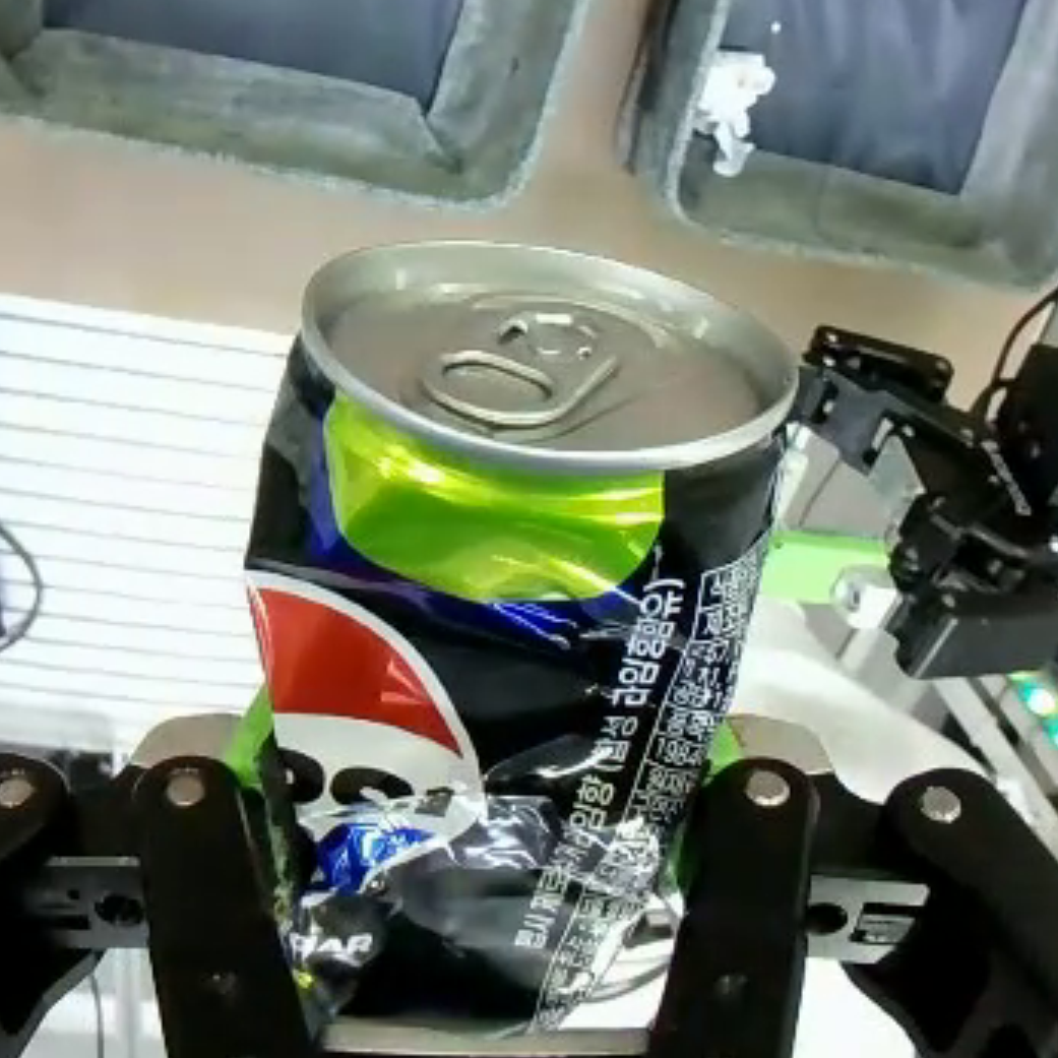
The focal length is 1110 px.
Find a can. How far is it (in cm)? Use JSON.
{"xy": [513, 525], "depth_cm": 9.7}
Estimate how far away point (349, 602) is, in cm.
10.3
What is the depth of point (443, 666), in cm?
10.3
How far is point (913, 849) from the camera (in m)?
0.097
